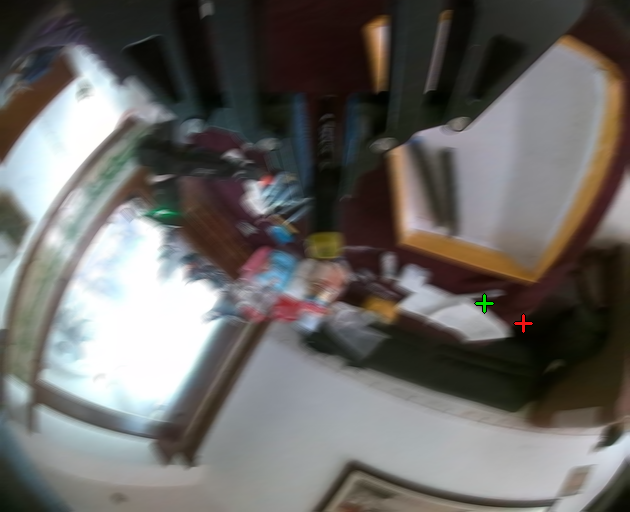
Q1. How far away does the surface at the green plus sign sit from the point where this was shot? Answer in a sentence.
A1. The depth is 439 mm.

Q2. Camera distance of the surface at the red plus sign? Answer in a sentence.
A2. I'd say 976 mm.

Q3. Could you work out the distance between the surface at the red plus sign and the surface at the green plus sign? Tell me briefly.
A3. About 961 mm apart.

